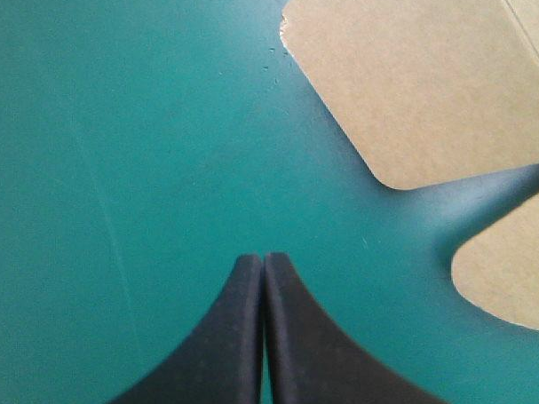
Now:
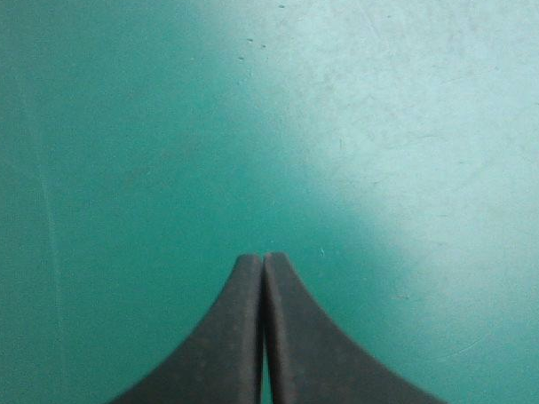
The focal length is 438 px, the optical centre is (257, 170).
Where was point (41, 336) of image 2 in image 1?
[119, 336]
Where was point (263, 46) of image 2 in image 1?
[285, 53]
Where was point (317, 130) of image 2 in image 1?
[347, 128]
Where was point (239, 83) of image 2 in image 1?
[267, 90]
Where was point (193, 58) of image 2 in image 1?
[221, 71]
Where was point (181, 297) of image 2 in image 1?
hidden
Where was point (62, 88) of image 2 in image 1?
[106, 113]
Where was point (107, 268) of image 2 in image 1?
[168, 272]
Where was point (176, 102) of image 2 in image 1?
[210, 115]
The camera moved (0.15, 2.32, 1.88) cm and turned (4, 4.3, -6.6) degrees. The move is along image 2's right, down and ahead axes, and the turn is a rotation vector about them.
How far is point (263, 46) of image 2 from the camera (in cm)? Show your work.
In image 1: (285, 53)
Lens distortion: small
Without the rotation = (285, 53) rotated by (-4, -4.3, 6.6) degrees = (263, 87)
Shift in y = 87 − 46 = 41 px
Pixels from centre = 87 − 170 = -83 px
Depth = (focal length × move down − pixels from centre × move ahead) ÷ shift = (438 × 2.32 − (-83) × 1.88) ÷ 41 = (1016.16 − (-156.04)) ÷ 41 = 1172.2 ÷ 41 = 28.6 cm
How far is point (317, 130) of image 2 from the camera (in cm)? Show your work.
In image 1: (347, 128)
Lens distortion: small
Without the rotation = (347, 128) rotated by (-4, -4.3, 6.6) degrees = (315, 168)
Shift in y = 168 − 130 = 38 px
Pixels from centre = 168 − 170 = -2 px
Depth = (focal length × move down − pixels from centre × move ahead) ÷ shift = (438 × 2.32 − (-2) × 1.88) ÷ 38 = (1016.16 − (-3.76)) ÷ 38 = 1019.92 ÷ 38 = 26.8 cm
